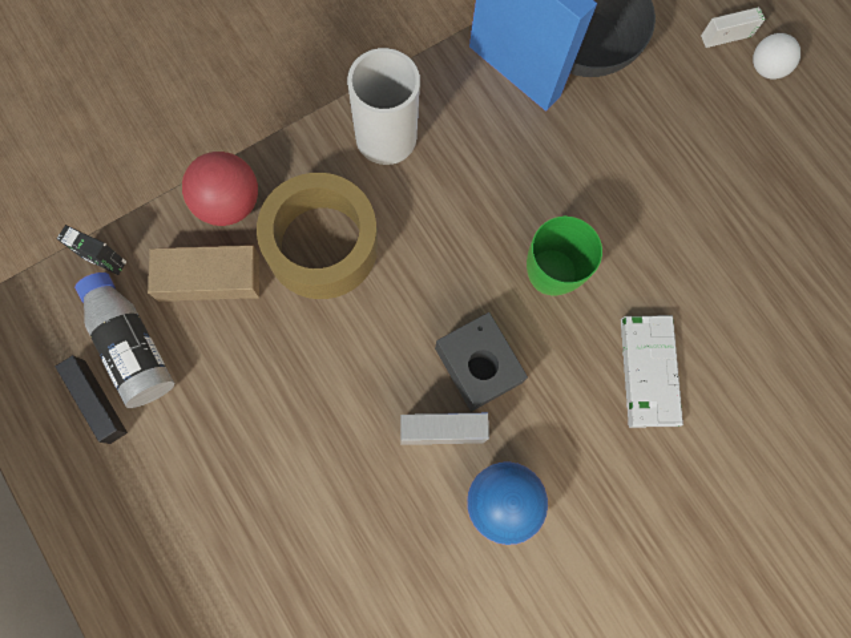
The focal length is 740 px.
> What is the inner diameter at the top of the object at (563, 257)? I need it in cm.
5.8
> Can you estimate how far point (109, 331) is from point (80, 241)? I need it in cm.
8.3
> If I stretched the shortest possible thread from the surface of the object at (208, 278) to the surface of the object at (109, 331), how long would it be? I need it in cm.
1.7
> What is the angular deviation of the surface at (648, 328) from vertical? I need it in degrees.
90
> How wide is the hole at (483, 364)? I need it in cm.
2.7
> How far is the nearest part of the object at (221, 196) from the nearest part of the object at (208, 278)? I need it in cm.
2.1
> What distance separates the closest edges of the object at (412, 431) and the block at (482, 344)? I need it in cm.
0.6
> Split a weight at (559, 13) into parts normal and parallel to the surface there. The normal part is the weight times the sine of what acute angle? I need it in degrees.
1
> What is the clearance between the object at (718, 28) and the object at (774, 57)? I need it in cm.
1.7
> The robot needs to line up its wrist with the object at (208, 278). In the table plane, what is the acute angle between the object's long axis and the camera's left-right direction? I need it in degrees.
3
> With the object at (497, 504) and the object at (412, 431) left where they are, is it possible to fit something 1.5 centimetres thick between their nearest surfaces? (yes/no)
yes
